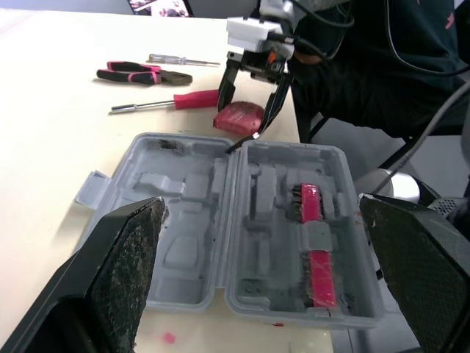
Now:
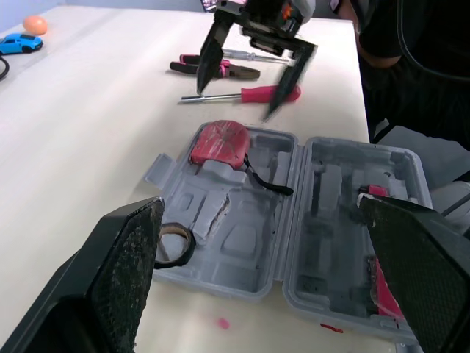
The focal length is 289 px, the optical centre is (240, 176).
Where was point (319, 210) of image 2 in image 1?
[256, 213]
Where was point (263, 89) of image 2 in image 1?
[197, 94]
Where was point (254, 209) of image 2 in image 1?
[194, 219]
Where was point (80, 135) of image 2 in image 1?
out of view
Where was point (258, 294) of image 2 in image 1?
[201, 305]
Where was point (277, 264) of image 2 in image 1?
[219, 272]
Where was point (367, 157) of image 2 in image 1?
[299, 157]
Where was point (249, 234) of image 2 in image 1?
[190, 245]
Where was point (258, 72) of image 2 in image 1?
[191, 77]
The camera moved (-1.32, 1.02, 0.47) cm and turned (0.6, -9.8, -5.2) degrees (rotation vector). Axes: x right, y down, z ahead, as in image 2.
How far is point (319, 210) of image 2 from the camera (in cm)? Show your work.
In image 1: (256, 213)
Lens distortion: small
Corrected for the turn = (256, 213) rotated by (-0.6, 9.8, 5.2) degrees = (303, 221)
Shift in x = 303 - 319 = -16 px
Pixels from centre = 303 - 240 = 63 px
Depth = (focal length * move right - pixels from centre * move ahead) / shift = (289 * (-1.32) - 63 * 0.47) / (-16) = (-381.48 - 29.61) / (-16) = -411.09 / (-16) = 25.7 cm
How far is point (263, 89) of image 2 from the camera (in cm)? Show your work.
In image 1: (197, 94)
Lens distortion: small
Corrected for the turn = (197, 94) rotated by (-0.6, 9.8, 5.2) degrees = (254, 97)
Shift in x = 254 - 263 = -9 px, too small to triangulate
Depth ≈ 41.1 cm
